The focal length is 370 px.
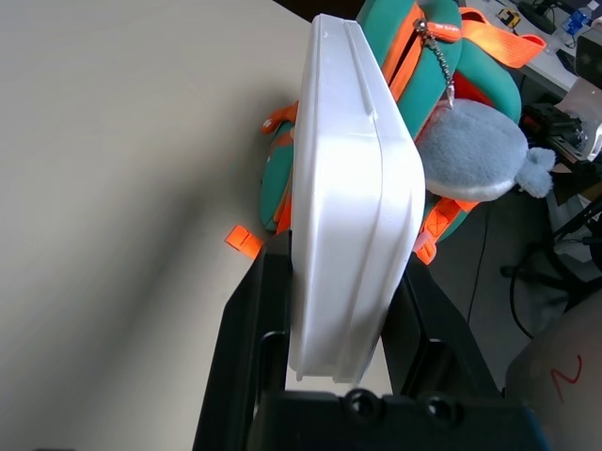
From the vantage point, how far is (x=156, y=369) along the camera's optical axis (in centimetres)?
30.7

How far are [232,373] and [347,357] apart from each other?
51 mm

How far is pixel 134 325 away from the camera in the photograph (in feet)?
1.04

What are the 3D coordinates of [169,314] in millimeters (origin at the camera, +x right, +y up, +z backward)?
(-119, -78, -334)

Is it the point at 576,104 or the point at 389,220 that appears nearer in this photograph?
the point at 389,220

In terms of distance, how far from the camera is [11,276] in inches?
11.88

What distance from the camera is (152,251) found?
359 mm

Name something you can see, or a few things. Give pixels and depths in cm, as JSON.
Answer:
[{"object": "pencil case", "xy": [353, 216], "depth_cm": 8.2}]

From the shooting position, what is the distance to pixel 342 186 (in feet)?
0.26

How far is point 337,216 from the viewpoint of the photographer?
8.2 cm

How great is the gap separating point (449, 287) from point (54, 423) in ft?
5.74

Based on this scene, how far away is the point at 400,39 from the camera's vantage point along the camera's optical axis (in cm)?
24.0

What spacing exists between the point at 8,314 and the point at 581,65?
55.1 cm

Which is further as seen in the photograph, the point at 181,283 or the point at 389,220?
the point at 181,283

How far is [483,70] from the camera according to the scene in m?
0.26

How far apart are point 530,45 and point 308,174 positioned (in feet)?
0.86

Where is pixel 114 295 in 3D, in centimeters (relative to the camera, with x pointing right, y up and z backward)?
(-16.4, -5.9, -32.3)
